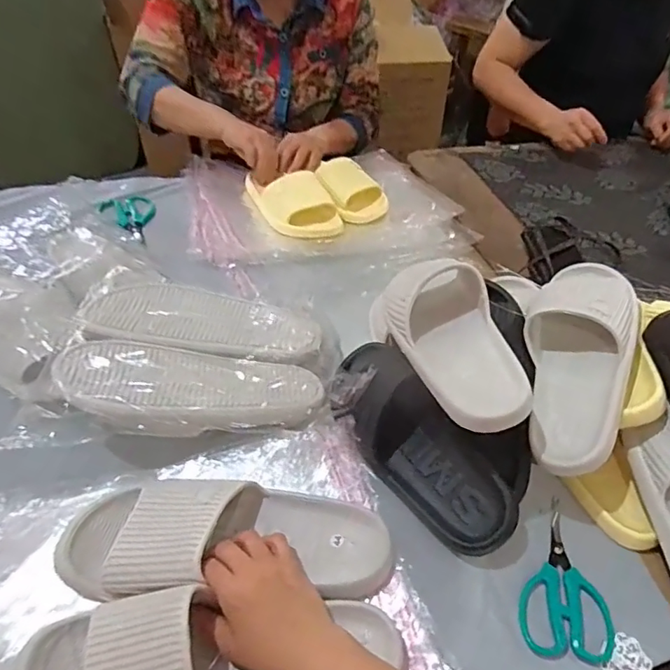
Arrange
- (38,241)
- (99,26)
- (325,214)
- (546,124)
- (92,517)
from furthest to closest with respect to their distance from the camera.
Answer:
(99,26) > (546,124) > (325,214) > (38,241) > (92,517)

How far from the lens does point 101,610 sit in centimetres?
41.3

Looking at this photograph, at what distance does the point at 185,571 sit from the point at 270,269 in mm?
500

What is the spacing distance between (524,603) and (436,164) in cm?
89.2

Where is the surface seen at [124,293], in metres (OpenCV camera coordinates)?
(-0.253, -0.045, 0.689)

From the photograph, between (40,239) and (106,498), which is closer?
(106,498)

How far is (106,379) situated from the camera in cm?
55.2

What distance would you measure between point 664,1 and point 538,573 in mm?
1346

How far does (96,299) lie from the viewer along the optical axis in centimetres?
67.6

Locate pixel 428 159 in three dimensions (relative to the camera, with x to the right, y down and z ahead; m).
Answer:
(0.205, -0.363, 1.118)

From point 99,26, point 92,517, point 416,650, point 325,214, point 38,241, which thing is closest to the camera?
point 416,650

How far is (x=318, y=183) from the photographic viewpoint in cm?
92.3

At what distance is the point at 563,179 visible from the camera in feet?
3.493

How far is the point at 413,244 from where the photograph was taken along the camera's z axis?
0.879 m

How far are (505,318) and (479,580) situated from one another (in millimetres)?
277

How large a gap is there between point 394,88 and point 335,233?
1.434 m

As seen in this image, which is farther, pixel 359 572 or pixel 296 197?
pixel 296 197

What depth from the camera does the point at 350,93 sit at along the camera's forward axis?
4.104 ft

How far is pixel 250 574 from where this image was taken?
0.414 metres

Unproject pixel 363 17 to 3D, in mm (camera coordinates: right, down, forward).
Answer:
(73, -681, 1215)

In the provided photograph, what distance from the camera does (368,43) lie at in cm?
123.7

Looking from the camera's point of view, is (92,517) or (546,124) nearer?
(92,517)

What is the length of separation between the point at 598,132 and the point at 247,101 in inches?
29.59
